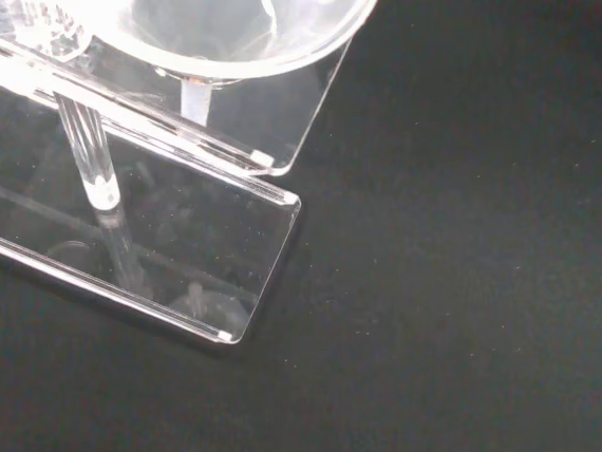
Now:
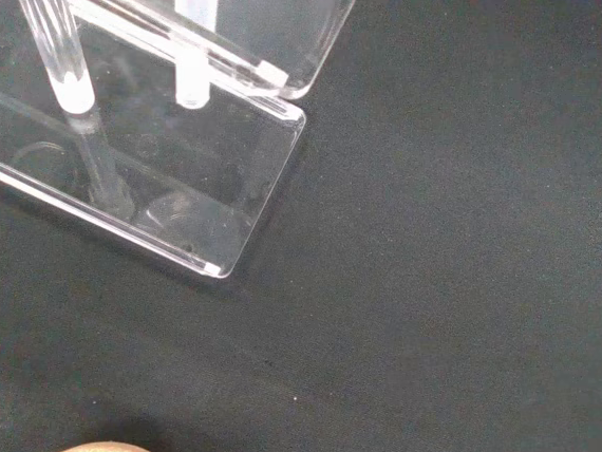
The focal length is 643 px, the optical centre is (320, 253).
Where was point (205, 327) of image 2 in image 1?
[213, 401]
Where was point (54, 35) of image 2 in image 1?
[87, 145]
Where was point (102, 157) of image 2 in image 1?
[125, 248]
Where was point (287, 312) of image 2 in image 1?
[290, 386]
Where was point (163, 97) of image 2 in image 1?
[177, 193]
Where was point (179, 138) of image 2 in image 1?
[193, 230]
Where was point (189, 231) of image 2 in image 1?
[200, 312]
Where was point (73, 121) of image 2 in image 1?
[101, 217]
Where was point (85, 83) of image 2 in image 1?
[112, 184]
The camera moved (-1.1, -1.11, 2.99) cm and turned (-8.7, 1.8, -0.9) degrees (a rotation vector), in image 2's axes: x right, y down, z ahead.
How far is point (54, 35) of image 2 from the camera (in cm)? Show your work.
In image 1: (87, 145)
Lens distortion: small
Without the rotation = (87, 145) rotated by (8.7, -1.8, 0.9) degrees = (57, 35)
Disparity in x = 57 - 54 = 3 px, too small to triangulate
Depth ≈ 25.4 cm
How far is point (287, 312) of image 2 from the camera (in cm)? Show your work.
In image 1: (290, 386)
Lens distortion: small
Without the rotation = (290, 386) rotated by (8.7, -1.8, 0.9) degrees = (269, 286)
Disparity in y = 286 - 312 = -26 px
Pixels from centre = 286 - 253 = 33 px
Depth = (focal length * move down - pixels from centre * move ahead) / disparity = (643 * (-1.11) - 33 * 2.99) / (-26) = (-713.73 - 98.67) / (-26) = -812.4 / (-26) = 31.2 cm
